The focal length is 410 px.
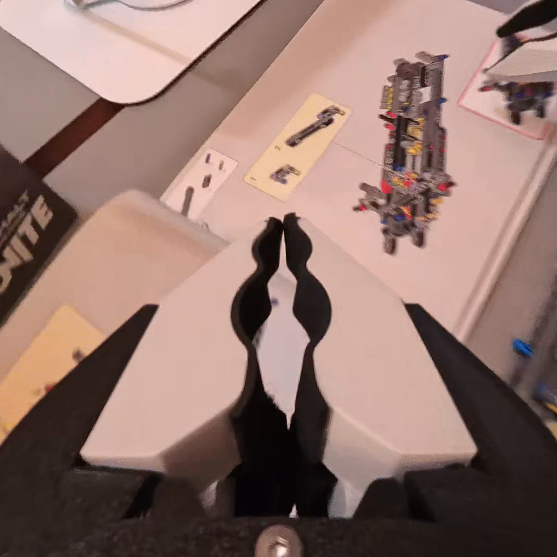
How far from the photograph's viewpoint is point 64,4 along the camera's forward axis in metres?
0.311

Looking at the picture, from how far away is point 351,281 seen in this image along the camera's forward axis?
0.340 ft

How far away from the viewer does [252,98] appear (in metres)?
0.274

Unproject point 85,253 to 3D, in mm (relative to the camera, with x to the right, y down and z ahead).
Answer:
(-99, -13, 210)

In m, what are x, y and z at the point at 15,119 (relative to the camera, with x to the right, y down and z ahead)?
(-0.182, -0.110, 0.281)

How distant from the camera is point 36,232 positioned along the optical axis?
9.02 inches

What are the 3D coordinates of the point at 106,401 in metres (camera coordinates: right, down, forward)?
(-0.031, 0.022, 0.074)

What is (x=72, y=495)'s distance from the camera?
6.0cm

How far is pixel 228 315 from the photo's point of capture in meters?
0.092

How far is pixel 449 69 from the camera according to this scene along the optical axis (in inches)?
10.74

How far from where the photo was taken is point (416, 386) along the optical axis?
7.6 cm

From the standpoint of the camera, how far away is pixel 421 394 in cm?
7.5
